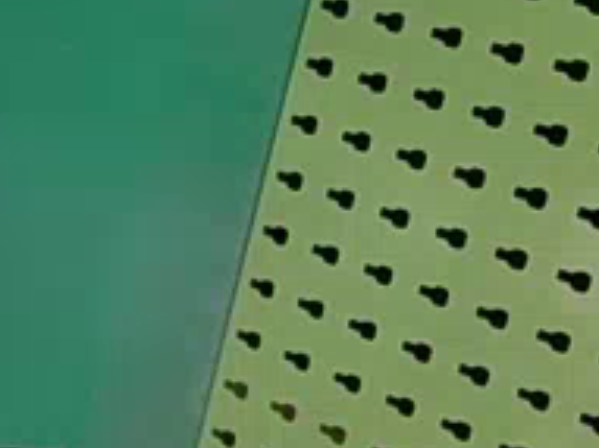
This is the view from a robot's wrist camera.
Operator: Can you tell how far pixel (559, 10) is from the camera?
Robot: Approximately 54.0 cm.
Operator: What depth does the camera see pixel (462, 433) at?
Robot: Approximately 63.2 cm.
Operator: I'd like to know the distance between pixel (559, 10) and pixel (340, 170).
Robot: Approximately 24.7 cm.
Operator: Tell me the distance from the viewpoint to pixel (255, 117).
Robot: Approximately 64.3 cm.
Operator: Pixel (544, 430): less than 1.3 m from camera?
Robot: Yes.
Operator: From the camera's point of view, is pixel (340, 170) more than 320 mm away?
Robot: Yes.
